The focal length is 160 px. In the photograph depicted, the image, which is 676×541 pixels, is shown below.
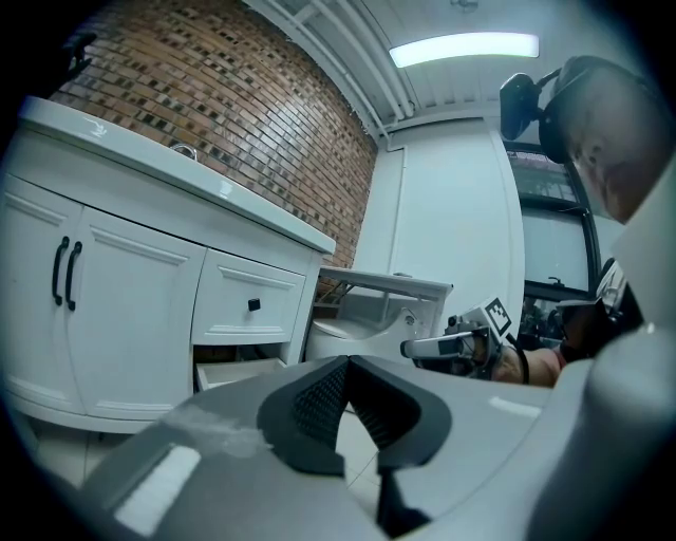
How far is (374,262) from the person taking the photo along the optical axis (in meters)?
1.34

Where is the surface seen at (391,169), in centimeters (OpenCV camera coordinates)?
(53.4, -109.1, 147.5)

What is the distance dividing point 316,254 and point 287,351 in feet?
1.13

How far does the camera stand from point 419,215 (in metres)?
1.22

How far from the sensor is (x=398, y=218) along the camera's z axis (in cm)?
130.3

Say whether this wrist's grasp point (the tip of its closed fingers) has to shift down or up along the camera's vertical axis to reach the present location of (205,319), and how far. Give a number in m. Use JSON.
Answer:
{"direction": "down", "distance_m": 0.054}

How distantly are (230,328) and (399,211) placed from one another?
1.43 meters

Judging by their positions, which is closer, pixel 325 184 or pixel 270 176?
pixel 270 176

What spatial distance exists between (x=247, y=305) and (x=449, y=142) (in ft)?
7.00

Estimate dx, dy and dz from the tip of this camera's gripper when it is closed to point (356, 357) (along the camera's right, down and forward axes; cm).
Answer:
(0.3, 0.6, -0.6)

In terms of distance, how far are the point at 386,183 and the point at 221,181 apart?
5.181ft

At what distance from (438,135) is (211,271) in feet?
7.32

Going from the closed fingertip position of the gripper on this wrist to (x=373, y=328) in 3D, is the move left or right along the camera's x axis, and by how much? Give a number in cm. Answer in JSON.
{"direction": "right", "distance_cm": 18.5}

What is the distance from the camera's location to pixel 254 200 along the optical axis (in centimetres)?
31.8

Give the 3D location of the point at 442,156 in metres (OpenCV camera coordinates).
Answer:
(0.986, -1.130, 1.199)

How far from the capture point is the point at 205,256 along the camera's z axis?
0.28 m

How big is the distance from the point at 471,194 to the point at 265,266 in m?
1.53

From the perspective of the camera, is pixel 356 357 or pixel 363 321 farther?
pixel 363 321

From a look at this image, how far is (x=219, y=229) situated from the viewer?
0.30 meters

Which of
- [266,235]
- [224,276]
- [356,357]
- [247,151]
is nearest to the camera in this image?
[356,357]

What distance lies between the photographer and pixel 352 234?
1.41 metres

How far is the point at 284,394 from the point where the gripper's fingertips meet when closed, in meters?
0.06

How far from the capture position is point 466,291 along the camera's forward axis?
3.024 ft

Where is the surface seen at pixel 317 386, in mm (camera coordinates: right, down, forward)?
(-12, 60, 73)

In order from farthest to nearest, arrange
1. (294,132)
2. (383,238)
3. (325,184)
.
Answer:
1. (383,238)
2. (325,184)
3. (294,132)

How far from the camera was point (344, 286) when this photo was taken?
124.2cm

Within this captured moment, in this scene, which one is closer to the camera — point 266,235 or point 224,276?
point 224,276
